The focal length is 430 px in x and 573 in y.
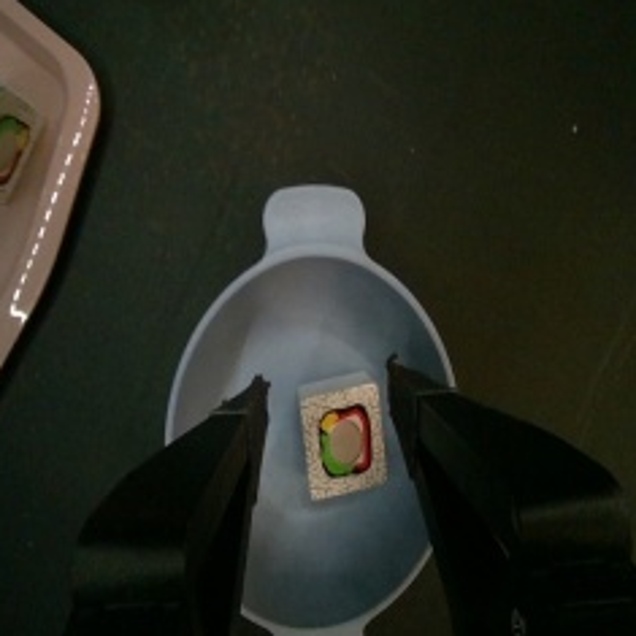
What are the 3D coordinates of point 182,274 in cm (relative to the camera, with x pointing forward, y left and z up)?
(19.7, 6.3, 1.5)

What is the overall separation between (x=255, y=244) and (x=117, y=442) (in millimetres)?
96

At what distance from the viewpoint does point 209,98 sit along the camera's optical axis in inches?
7.62

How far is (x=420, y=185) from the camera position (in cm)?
20.2

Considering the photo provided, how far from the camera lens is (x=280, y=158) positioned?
0.197 meters

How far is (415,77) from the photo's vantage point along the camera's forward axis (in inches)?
7.86

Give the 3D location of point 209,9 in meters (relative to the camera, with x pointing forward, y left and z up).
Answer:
(0.191, 0.049, 0.104)

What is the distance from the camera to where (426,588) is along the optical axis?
0.206 meters

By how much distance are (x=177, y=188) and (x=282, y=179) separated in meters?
0.048

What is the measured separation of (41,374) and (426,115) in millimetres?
202

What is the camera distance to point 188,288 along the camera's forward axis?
0.198 m

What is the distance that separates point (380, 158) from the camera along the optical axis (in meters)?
0.200

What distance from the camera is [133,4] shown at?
18.9cm

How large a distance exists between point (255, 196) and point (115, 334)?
81 millimetres
